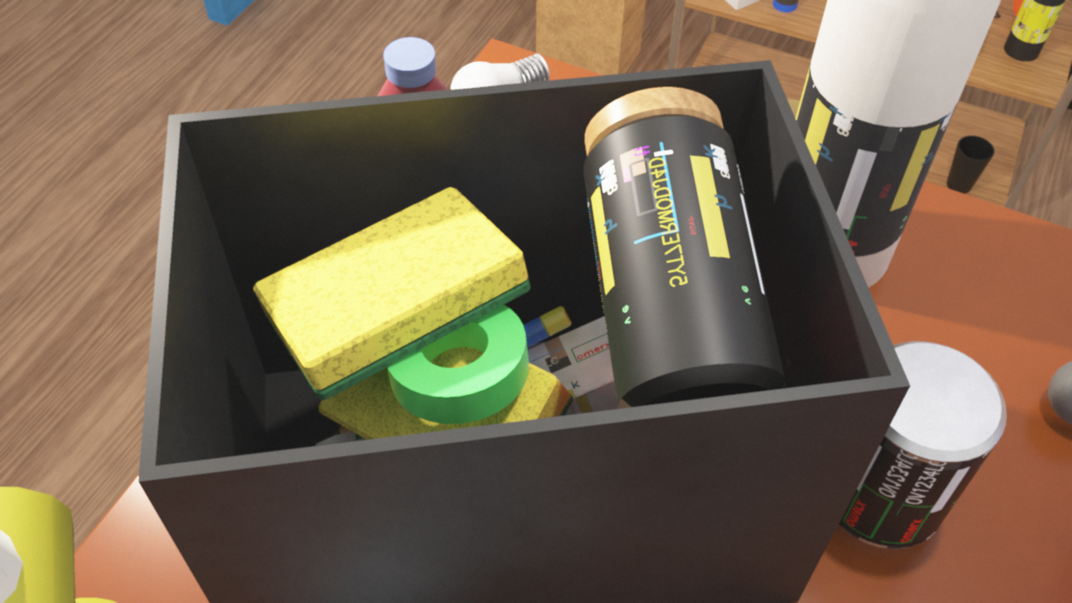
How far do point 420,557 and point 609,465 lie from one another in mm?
104

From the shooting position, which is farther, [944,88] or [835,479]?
[944,88]

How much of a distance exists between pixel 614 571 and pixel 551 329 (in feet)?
0.433

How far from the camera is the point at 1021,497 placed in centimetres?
64.5

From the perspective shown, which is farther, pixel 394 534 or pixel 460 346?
pixel 460 346

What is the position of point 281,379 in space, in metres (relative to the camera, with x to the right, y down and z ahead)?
(-0.162, 0.049, 0.687)

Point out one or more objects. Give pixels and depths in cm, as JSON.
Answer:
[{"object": "jar", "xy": [676, 252], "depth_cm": 45.6}, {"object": "sponge", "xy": [390, 290], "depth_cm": 50.1}]

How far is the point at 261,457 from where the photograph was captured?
1.335 ft

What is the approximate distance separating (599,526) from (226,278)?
0.823 ft

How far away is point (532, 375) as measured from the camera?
0.522 metres

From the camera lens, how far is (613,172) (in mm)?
486

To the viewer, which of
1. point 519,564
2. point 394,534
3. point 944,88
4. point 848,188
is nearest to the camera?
point 394,534

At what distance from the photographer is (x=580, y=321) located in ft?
2.282

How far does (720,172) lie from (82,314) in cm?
164.7

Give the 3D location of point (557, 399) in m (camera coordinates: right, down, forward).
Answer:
(0.010, 0.048, 0.528)

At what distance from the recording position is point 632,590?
1.820ft

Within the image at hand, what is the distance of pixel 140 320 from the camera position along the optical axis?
6.136 feet

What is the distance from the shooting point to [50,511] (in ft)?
1.543
